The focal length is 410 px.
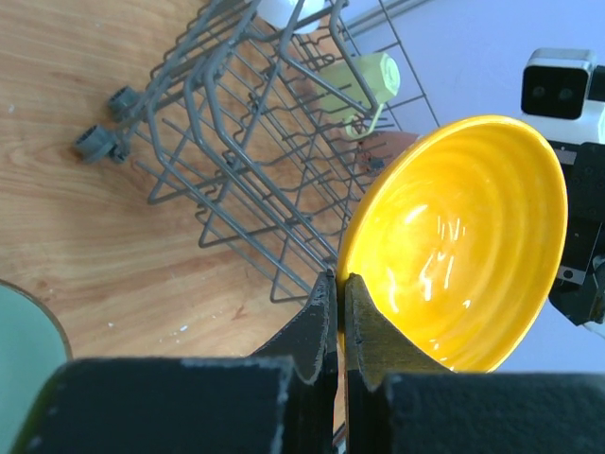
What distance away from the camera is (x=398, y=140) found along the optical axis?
2.166ft

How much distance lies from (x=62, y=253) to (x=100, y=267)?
3.0 centimetres

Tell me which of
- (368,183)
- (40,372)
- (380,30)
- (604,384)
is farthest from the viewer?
(380,30)

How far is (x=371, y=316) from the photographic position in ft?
0.324

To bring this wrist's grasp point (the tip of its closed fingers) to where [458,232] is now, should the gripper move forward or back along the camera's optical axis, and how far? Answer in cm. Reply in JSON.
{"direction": "forward", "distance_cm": 3.9}

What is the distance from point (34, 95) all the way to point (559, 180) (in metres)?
0.365

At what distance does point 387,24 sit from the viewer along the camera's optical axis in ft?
2.959

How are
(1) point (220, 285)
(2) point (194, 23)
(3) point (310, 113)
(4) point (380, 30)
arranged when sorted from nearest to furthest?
(1) point (220, 285) < (2) point (194, 23) < (3) point (310, 113) < (4) point (380, 30)

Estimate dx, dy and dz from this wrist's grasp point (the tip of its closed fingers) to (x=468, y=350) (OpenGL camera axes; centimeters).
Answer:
(6.6, -4.1, -4.2)

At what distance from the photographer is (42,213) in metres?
0.318

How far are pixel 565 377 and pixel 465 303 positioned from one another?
0.579 feet

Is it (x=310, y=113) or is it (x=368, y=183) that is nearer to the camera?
(x=310, y=113)

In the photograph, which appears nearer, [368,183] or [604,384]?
[604,384]

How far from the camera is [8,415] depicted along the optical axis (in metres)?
0.241

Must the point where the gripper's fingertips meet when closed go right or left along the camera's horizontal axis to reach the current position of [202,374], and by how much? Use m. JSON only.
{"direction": "left", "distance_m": 0.023}

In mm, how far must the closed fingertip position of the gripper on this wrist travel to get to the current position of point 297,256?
416

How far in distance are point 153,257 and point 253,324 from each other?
14.3 centimetres

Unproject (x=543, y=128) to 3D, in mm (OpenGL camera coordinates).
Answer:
(177, 73, -283)

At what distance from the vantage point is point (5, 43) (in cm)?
32.5

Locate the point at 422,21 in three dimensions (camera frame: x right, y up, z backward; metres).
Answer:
(0.259, 0.446, -0.861)

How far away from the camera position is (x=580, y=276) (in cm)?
25.7

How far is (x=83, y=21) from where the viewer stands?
382 mm

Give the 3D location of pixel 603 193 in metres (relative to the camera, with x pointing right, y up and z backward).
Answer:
(0.196, 0.022, -0.245)

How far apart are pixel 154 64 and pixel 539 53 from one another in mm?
360

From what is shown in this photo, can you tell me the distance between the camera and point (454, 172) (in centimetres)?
17.1

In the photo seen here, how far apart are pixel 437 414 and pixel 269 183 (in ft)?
0.881

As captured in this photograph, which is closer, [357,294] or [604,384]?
[604,384]
